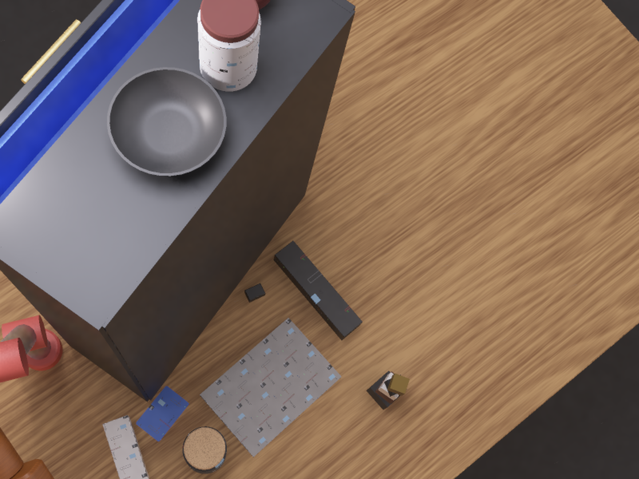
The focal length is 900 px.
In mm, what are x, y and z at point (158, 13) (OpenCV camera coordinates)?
(-218, -307, 1220)

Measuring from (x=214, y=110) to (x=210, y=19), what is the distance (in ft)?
0.398

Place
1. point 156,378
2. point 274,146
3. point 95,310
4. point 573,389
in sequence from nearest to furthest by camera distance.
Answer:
point 95,310 → point 274,146 → point 156,378 → point 573,389

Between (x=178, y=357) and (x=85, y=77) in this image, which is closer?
(x=85, y=77)

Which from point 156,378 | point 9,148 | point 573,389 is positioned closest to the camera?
point 9,148

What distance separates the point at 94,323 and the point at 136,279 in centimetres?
6.6

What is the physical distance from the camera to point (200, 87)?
1033mm

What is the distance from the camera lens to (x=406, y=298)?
5.681 ft

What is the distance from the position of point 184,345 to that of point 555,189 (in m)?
0.815

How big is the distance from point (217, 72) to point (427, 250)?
84.4 centimetres

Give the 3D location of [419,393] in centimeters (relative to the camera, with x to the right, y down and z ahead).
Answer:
(18.7, 28.9, 168.2)

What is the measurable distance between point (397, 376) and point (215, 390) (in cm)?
34.4

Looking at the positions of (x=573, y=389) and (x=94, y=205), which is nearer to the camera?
(x=94, y=205)

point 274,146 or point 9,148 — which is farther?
point 274,146

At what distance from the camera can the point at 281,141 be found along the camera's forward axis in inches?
47.64

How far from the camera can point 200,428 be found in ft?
4.913

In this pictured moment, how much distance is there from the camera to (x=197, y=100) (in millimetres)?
1043

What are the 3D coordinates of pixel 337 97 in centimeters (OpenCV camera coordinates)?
(3.7, -29.0, 183.8)

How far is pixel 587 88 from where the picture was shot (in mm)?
1906

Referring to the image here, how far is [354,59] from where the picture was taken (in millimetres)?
1867

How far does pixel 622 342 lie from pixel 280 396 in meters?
1.227

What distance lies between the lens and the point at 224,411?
162.5 centimetres

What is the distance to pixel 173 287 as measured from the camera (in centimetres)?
117.1
